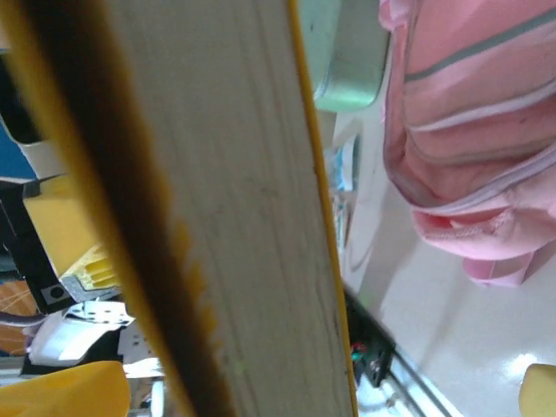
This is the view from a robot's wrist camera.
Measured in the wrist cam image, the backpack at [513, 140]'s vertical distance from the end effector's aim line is 0.6 inches up.
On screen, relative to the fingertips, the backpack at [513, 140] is higher.
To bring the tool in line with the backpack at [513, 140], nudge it right.
